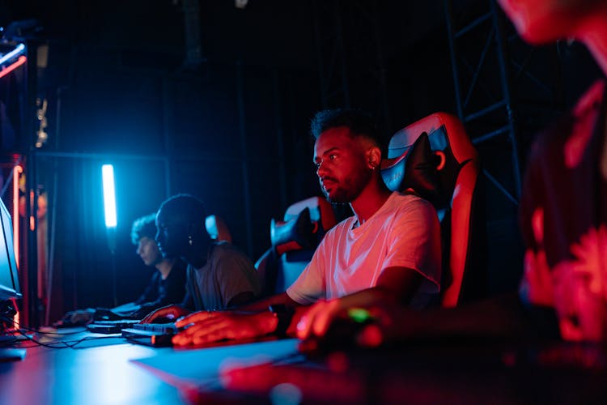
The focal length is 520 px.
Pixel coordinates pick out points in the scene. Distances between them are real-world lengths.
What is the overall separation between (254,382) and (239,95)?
22.2 feet

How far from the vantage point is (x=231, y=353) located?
0.82m

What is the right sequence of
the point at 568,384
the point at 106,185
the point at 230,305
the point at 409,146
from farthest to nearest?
the point at 106,185 → the point at 230,305 → the point at 409,146 → the point at 568,384

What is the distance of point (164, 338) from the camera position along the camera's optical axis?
3.81ft

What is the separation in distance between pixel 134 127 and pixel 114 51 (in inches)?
36.2

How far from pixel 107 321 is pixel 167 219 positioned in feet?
1.80

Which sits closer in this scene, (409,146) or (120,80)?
(409,146)

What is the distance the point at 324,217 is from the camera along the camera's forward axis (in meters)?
2.50

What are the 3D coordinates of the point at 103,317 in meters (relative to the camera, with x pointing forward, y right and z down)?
(2.53, -0.97, 0.56)

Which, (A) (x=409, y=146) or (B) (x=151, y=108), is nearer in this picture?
(A) (x=409, y=146)

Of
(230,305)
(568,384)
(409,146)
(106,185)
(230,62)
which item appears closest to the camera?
(568,384)

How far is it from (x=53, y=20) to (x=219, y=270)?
4538mm

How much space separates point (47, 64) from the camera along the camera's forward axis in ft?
18.6

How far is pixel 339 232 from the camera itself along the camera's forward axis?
73.2 inches

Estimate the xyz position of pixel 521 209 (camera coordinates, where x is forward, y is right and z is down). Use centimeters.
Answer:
(88, 37, 1)

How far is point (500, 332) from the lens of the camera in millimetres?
721

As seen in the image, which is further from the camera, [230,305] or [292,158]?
[292,158]

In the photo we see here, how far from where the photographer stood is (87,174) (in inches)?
231

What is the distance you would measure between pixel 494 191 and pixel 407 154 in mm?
3762

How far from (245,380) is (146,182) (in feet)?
19.8

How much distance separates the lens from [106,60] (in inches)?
242

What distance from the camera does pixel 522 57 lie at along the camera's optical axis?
5105mm

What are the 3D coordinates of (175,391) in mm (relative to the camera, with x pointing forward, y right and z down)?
(588, -145, 214)
